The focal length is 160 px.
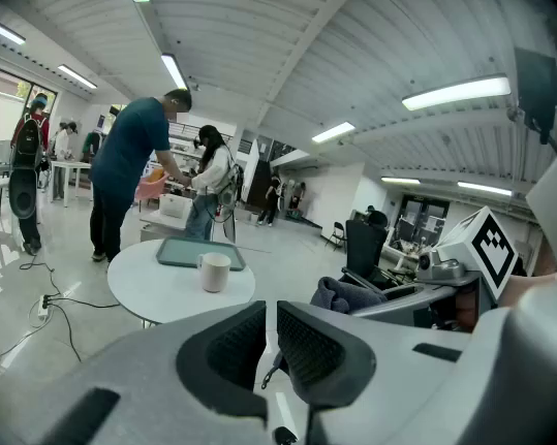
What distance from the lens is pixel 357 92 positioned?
1845 millimetres

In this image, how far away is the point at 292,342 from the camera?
8.9cm

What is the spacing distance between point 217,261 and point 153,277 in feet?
0.66

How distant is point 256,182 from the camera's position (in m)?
5.01

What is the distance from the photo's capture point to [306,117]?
2892 millimetres

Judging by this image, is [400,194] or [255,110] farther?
[400,194]

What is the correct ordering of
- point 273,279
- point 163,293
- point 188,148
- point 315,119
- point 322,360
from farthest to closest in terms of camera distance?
point 188,148
point 315,119
point 273,279
point 163,293
point 322,360

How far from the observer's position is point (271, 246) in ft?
9.80

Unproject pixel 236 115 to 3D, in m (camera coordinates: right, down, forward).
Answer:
(-1.011, -2.666, 3.367)

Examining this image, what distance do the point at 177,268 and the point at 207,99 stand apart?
395.3 centimetres

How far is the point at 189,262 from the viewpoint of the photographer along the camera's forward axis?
19.77 inches

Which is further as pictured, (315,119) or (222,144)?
(315,119)

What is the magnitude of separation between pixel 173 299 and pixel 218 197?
1199mm

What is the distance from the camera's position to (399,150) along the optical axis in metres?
2.81

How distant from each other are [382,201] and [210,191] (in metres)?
5.20

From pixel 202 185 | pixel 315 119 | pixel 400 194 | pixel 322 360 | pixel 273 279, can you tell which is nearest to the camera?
pixel 322 360

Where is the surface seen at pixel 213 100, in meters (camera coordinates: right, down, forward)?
(-1.409, -2.743, 2.832)

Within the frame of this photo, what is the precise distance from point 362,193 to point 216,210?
165.36 inches

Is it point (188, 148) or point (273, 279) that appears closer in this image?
point (273, 279)

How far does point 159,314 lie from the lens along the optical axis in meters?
0.26

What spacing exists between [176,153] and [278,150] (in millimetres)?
3244

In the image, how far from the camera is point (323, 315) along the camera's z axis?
8.6 cm

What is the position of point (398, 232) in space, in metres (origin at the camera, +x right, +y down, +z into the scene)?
(1.999, 0.159, 2.280)
